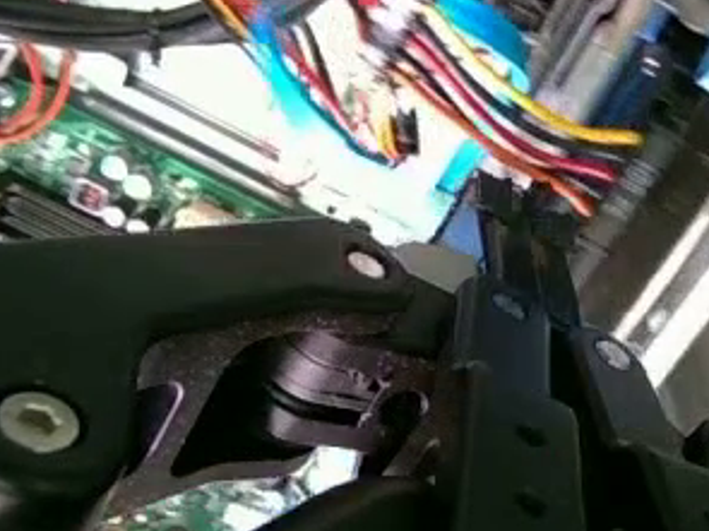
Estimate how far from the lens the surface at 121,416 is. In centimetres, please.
roughly 7.6 centimetres
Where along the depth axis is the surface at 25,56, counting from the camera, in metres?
roughly 0.315 metres
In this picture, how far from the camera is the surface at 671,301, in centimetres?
roughly 17.7 centimetres
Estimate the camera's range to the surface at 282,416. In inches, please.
roughly 4.5 inches
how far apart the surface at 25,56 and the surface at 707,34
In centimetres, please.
roughly 23.2 centimetres
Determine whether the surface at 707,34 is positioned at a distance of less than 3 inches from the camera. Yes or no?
no
